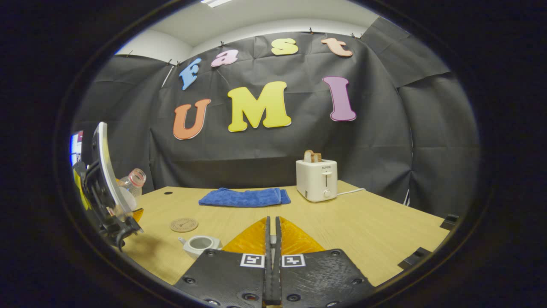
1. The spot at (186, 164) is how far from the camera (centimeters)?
80.3 centimeters
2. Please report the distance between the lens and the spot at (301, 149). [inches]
28.1 inches
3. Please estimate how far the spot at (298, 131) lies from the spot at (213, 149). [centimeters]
49.4 centimeters
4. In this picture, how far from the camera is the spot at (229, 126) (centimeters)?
76.7 centimeters
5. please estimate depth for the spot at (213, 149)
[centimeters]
78.0 centimeters
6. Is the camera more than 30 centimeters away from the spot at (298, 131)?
yep
